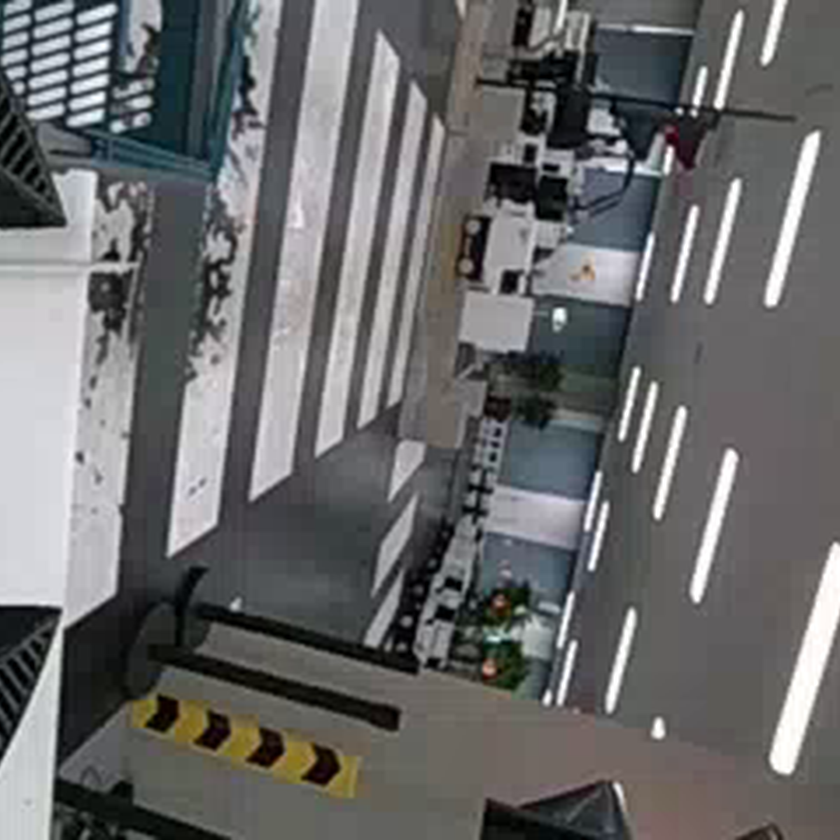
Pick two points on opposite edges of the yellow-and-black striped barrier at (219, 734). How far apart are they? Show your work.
Actual size ≈ 78.7 cm
Edges: (133, 705), (355, 780)
Size in pixels = √((355 - 133)² + (780 - 705)²) = 234 px
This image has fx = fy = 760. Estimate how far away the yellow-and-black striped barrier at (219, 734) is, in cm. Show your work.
Distance = focal length × actual size / size in pixels = 760 × 78.7 / 234 = 255.6 cm
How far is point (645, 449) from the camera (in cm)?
974.5
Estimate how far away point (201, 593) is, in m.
2.921
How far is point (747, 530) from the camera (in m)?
5.198
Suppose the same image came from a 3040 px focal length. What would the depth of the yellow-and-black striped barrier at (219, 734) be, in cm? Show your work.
Distance = focal length × actual size / size in pixels = 3040 × 78.7 / 234 = 1022.4 cm
